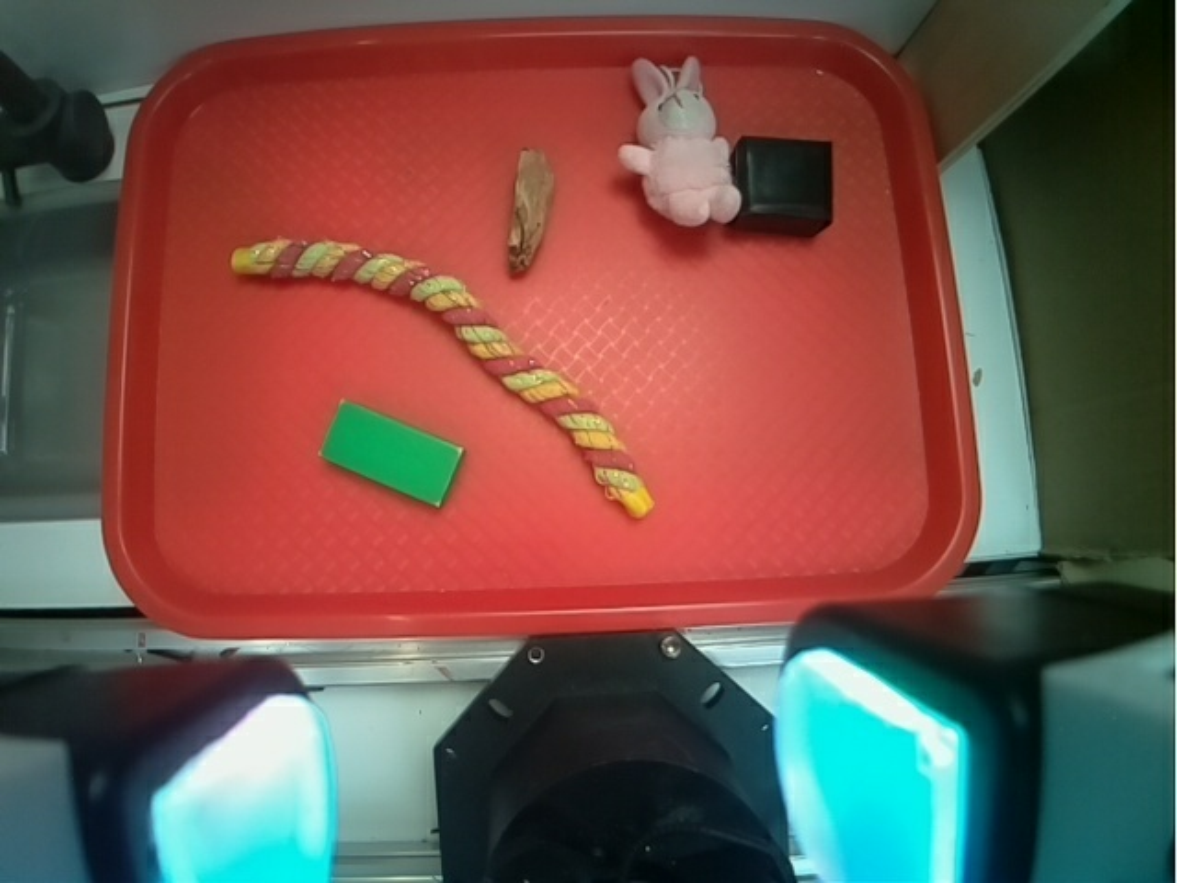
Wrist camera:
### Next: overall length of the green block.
2.4 in

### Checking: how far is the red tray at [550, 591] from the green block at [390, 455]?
3.7 in

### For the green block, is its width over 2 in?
No

